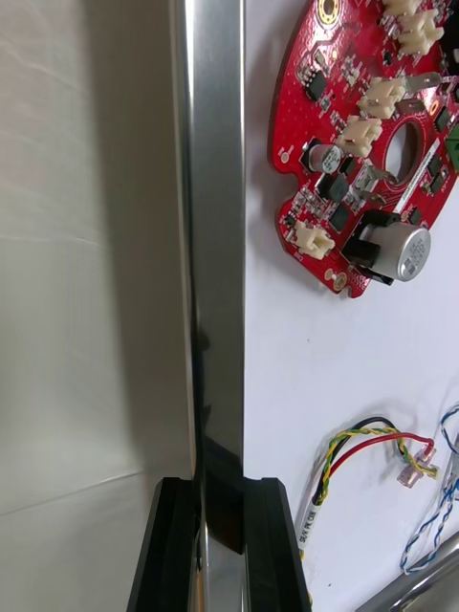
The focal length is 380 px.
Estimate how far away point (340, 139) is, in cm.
10.6
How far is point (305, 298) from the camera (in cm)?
12.4
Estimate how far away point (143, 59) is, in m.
0.079
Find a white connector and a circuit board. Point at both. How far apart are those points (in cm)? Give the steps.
White connector: pixel (316, 243), depth ≈ 11.4 cm
Circuit board: pixel (337, 54), depth ≈ 9.8 cm
Difference in the image plane ≈ 4.7 cm
Depth difference = 11.4 - 9.8 = 1.6 cm
Distance = √(difference in the image plane² + depth difference²) = √(4.7² + 1.6²) = 5.0 cm
